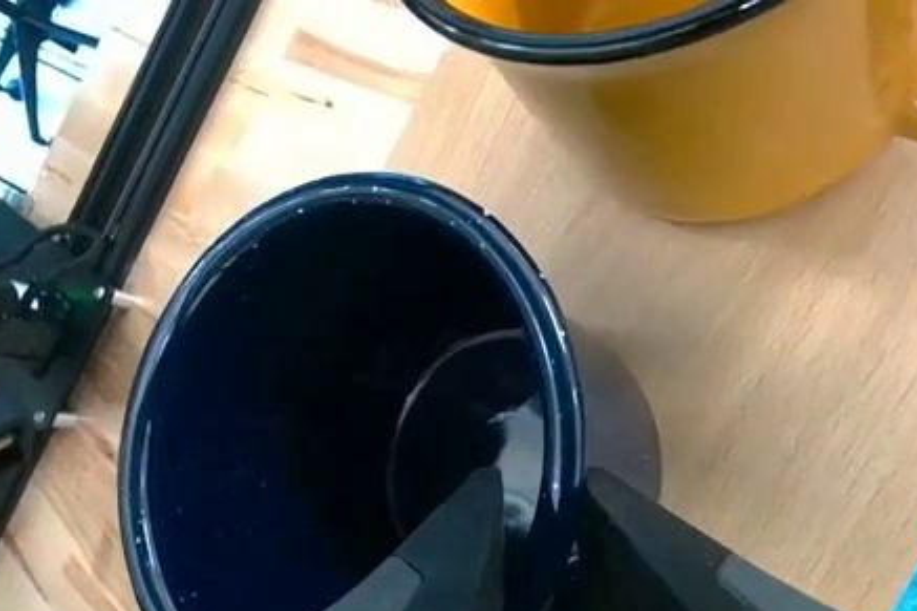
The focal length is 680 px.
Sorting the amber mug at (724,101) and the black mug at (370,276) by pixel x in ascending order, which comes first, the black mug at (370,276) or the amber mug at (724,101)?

the black mug

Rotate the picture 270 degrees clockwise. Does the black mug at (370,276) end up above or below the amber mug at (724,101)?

below

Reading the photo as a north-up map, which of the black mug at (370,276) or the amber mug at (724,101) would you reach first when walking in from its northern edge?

the amber mug

